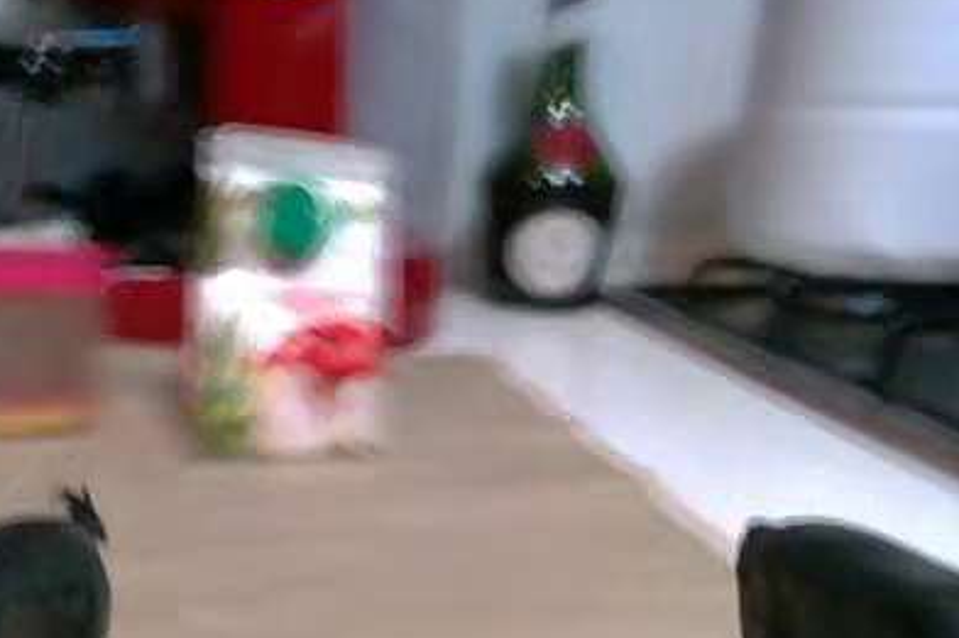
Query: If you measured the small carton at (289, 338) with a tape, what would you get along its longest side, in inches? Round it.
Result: It comes to about 5 inches.
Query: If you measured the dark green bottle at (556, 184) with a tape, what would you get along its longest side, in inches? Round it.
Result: It comes to about 7 inches.
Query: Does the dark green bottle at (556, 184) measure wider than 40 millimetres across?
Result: yes
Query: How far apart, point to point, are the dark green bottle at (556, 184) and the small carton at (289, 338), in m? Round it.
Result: I get 0.36 metres.
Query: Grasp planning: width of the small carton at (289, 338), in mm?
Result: About 73 millimetres.
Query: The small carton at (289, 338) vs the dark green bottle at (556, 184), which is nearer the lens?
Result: Pretty sure it's the small carton.
